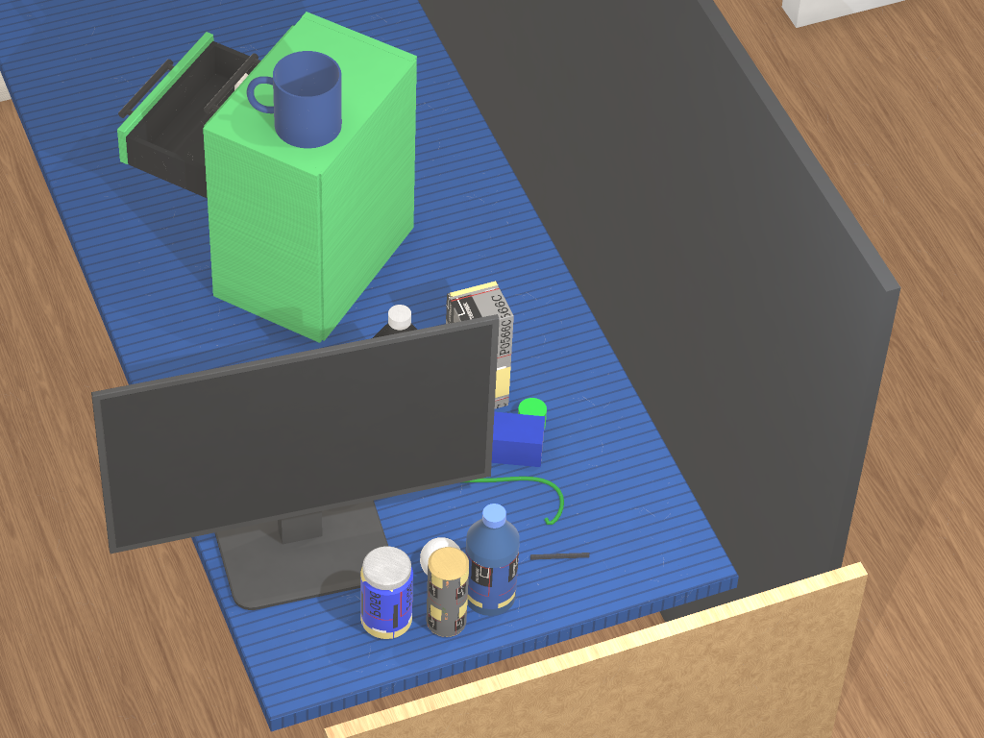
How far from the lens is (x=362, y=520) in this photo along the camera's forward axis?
12.599 ft

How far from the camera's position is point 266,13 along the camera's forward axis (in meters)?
4.503

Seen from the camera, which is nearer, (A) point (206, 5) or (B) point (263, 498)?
(B) point (263, 498)

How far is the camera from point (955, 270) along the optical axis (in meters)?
5.161

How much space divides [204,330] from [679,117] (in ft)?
2.439

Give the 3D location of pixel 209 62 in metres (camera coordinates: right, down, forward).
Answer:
(-0.411, -0.444, 4.121)

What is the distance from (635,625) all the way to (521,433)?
0.821 m

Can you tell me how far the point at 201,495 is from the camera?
3665 mm

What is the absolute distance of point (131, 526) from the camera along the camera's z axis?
12.047ft

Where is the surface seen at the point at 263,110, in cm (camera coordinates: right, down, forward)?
(-30.9, -34.9, 384.4)

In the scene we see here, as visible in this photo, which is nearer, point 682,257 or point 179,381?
point 179,381

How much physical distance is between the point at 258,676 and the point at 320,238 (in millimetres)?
622

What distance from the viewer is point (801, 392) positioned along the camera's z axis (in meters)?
3.793

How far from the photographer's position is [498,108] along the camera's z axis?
4748mm

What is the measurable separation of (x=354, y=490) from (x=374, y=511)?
11.0 cm

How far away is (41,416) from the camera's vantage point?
486.6 centimetres

